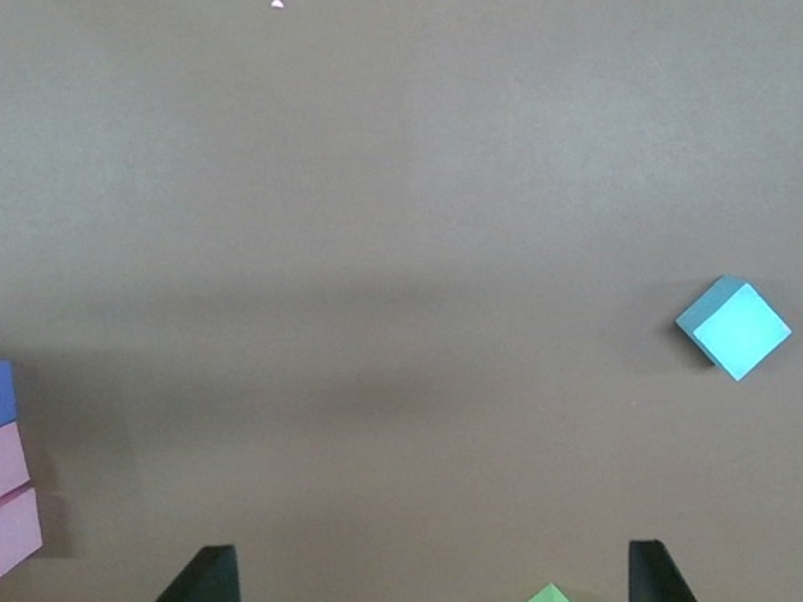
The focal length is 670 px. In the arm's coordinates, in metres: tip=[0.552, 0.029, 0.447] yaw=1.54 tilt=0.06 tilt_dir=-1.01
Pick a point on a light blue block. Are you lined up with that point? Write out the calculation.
Light blue block: at (733, 323)
Spot straight below the gripper: (488, 300)
Error right in the image ≈ 0.204 m
Error up in the image ≈ -0.012 m
Image right, in the arm's axes = (cos(yaw), sin(yaw)) = (cos(1.54), sin(1.54)) = (0.031, 1.000)
Image up, in the arm's axes = (-sin(yaw), cos(yaw)) = (-1.000, 0.031)
Move = error right × image right + error up × image up = 0.204 × (0.031, 1.000) + (-0.012) × (-1.000, 0.031) = (0.018, 0.204) m
Goal = tip + move = (0.552, 0.029) + (0.018, 0.204) = (0.570, 0.233) m
Length of the move = √(0.018² + 0.204²) = 0.205 m
Lined up (within 0.02 m)? 0.205 ≥ 0.02, so no
